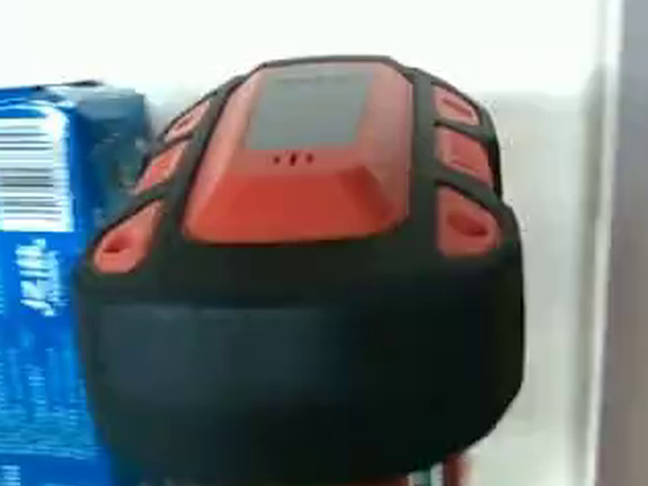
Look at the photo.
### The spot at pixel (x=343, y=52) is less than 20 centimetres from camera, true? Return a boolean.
false

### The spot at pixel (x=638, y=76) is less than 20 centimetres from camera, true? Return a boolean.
false

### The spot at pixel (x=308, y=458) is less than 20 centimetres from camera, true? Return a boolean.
true

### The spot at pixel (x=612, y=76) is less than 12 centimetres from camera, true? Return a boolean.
false

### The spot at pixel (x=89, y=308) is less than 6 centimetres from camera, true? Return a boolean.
false

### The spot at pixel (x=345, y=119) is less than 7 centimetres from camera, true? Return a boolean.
false

